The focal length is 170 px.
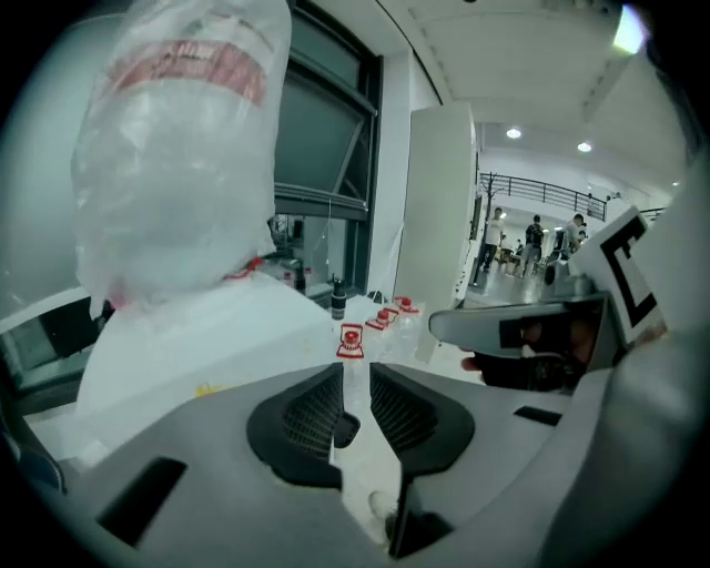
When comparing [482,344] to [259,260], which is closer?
[482,344]

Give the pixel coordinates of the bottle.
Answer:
[176, 155]

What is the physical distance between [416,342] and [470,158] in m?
1.245

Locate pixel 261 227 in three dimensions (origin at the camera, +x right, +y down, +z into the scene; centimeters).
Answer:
(-14.2, -8.1, 22.8)

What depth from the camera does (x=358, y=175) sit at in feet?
3.828

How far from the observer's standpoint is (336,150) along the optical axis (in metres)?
1.038

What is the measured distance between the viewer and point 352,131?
41.30 inches

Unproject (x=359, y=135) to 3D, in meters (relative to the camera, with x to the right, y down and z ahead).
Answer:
(0.040, -1.143, 1.068)

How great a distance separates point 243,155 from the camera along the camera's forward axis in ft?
0.424

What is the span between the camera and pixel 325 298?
1.226 m

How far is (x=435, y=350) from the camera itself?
3.660 ft

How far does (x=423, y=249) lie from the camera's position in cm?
105.7

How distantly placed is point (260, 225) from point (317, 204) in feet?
2.465

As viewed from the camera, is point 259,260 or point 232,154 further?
point 259,260

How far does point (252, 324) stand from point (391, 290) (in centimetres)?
119.2

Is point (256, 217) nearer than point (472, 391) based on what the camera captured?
No

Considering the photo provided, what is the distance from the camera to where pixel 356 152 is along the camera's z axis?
3.698ft

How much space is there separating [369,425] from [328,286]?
3.532 feet
